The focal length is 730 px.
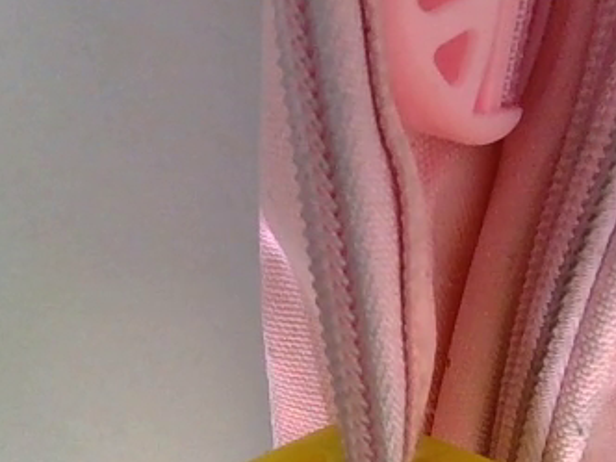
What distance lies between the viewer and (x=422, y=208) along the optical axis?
0.243ft

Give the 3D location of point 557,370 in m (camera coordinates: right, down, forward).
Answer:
(0.032, 0.018, 0.091)

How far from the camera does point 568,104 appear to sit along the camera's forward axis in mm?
84

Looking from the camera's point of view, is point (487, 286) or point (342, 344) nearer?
point (342, 344)

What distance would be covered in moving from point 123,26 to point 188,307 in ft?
0.140

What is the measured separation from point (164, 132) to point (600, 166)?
5.8cm

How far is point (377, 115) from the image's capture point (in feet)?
0.227

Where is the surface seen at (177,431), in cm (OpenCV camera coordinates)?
(-2.0, 3.1, 11.8)

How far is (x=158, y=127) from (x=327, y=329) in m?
0.045

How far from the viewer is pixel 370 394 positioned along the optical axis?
0.236ft

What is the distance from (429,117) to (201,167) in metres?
0.040

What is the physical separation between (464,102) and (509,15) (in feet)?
0.036

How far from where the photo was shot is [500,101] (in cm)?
8.5

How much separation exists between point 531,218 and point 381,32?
0.034 m

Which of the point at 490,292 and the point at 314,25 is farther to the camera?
the point at 490,292

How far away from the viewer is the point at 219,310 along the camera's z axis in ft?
0.386

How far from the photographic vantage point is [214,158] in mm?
109

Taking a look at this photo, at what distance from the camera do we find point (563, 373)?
0.300 ft

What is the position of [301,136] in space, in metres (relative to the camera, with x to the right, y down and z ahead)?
(-0.001, -0.009, 0.067)

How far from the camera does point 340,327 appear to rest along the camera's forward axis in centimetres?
7.0

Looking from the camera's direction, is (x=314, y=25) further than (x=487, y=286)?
No
